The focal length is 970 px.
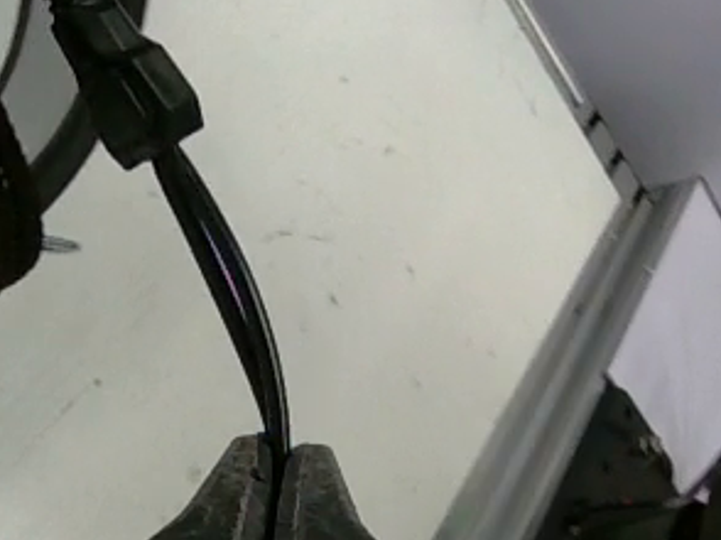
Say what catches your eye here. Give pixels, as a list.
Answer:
- cord (221, 251)

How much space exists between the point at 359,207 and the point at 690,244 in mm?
286

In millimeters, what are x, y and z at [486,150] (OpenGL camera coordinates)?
(61, 57, -483)

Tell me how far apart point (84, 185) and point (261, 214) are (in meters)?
0.074

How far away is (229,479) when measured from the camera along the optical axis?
123mm

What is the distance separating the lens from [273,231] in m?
0.373

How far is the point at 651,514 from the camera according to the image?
439mm

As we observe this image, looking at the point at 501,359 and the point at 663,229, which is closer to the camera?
the point at 501,359

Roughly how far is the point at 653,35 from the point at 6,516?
0.472 meters

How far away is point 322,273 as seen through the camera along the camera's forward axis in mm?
386

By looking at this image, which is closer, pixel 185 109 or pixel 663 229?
pixel 185 109

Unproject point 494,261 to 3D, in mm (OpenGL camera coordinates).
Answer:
(64, 3, -467)

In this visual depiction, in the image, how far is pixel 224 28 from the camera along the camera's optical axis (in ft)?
1.242

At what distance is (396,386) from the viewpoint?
40.2cm

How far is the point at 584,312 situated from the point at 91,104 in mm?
428

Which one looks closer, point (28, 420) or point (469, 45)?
point (28, 420)

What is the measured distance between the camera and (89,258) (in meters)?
0.314

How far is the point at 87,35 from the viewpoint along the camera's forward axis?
12.5 centimetres
